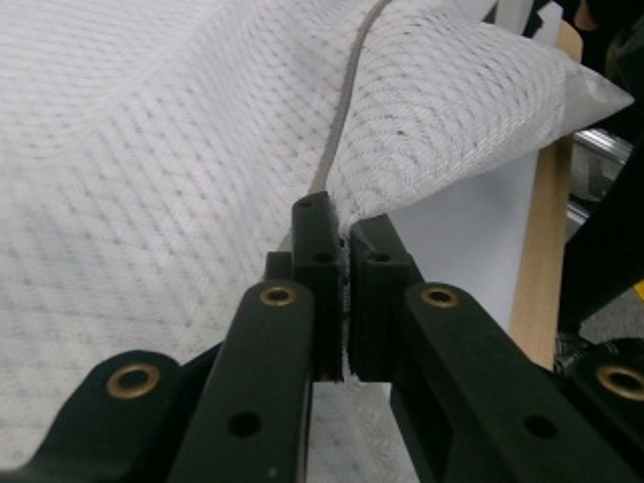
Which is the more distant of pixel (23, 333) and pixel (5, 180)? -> pixel (5, 180)
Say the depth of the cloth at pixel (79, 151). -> around 0.15 m
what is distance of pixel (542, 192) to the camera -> around 0.23 m
